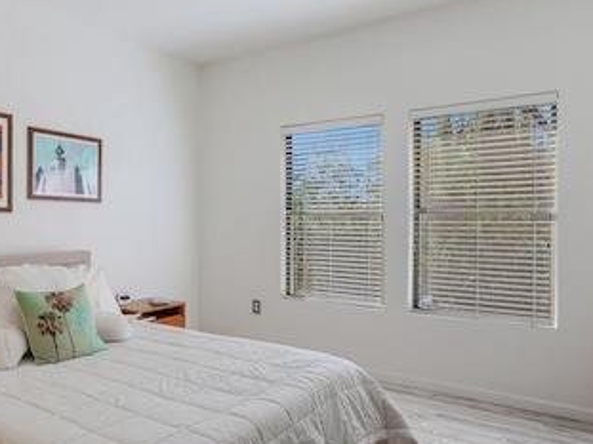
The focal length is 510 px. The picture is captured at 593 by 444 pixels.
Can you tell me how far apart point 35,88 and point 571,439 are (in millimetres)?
3882

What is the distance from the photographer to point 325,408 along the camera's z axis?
203 cm

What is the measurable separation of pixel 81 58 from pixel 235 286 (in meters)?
2.38

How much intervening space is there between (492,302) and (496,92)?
4.56 feet

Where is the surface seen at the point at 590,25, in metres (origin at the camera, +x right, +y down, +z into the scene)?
(1.68, -1.18, 3.46)

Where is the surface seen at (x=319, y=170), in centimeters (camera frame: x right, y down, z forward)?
(14, -43, 437)

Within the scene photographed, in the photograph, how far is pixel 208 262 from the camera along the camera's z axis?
15.9ft

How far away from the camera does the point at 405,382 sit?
400 cm

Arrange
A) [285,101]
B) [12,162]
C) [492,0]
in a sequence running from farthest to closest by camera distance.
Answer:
[285,101], [492,0], [12,162]

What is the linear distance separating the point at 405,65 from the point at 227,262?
2213 millimetres

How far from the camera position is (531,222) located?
3680mm

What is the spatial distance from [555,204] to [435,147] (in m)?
0.81

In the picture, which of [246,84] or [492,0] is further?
[246,84]

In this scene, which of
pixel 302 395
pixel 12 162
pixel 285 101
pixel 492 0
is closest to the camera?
pixel 302 395

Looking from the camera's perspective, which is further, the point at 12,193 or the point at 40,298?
the point at 12,193

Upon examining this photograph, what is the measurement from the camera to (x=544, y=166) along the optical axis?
365cm

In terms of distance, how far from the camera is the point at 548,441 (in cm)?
320

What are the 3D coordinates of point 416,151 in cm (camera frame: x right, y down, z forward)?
(82, -52, 400)

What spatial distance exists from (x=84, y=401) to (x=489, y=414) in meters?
2.68

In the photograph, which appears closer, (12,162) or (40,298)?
(40,298)

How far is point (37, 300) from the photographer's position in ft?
7.18

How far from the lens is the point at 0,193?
302 cm

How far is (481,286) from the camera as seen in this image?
382 cm
